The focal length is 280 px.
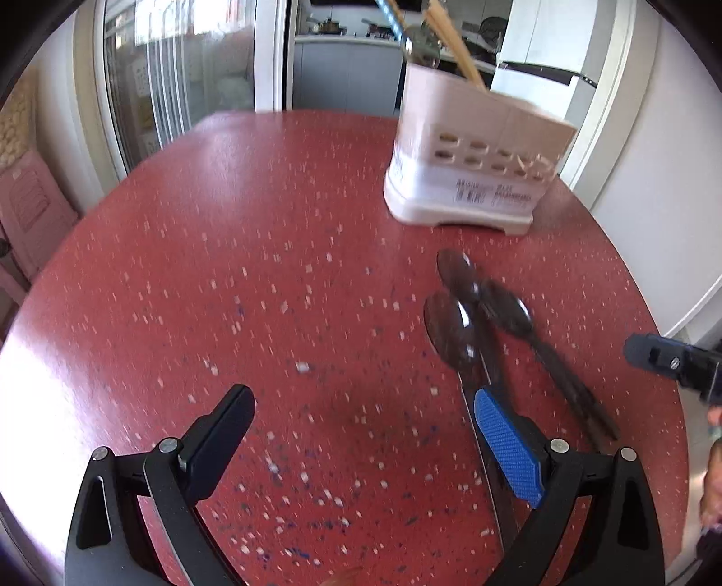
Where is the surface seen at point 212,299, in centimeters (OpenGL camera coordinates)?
(-9.9, 0.5, -16.3)

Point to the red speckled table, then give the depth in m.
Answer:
(271,271), 0.183 m

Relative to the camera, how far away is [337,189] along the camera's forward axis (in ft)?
0.838

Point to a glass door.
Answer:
[172, 90]

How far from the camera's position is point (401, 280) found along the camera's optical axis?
19.0 cm

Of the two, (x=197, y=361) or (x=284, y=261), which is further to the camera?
(x=284, y=261)

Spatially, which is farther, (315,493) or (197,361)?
(197,361)

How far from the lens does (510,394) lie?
146mm

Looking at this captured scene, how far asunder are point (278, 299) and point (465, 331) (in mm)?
117

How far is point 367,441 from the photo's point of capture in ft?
0.410

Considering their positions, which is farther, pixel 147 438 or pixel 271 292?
pixel 271 292

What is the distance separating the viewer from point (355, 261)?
0.196m

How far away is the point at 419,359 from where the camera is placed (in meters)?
0.155

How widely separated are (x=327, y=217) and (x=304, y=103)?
1.947m

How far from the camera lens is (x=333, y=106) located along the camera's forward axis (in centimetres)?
155.0

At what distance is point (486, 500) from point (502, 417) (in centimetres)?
6.8

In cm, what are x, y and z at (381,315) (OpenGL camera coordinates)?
(1.1, -0.5, -17.1)

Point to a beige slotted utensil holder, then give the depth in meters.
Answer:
(473,167), 0.187 meters

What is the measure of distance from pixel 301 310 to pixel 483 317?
117 mm

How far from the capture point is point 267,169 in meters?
0.273
